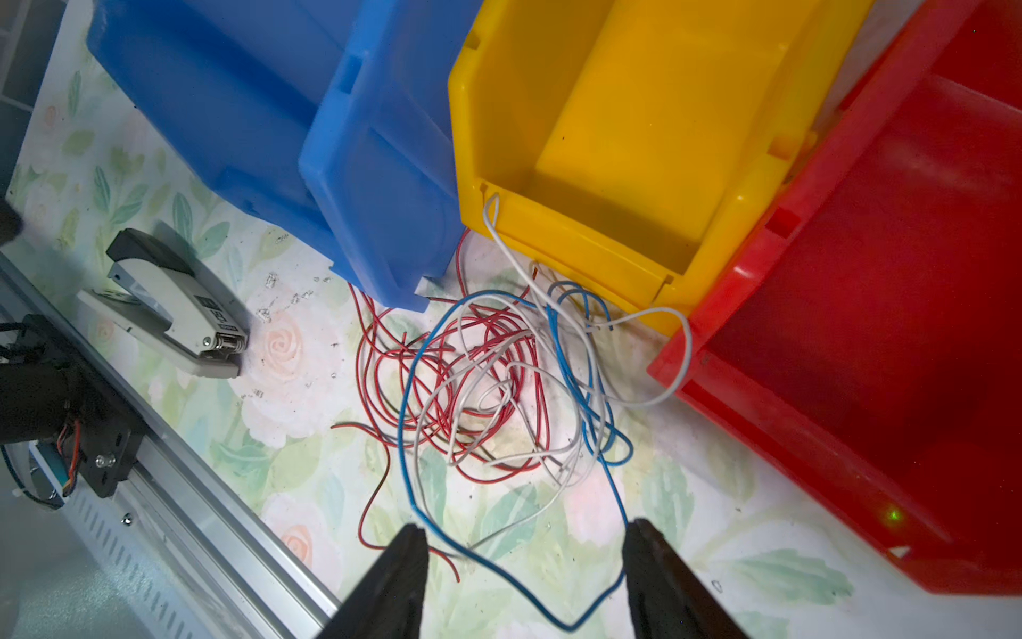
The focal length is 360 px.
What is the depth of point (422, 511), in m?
0.219
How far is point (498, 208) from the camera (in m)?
0.169
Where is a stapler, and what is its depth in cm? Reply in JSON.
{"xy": [165, 309], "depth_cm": 26.1}
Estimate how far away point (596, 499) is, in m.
0.189
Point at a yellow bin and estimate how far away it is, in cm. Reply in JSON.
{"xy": [633, 114], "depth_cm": 19.1}
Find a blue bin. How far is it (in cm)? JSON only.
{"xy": [293, 96], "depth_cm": 22.2}
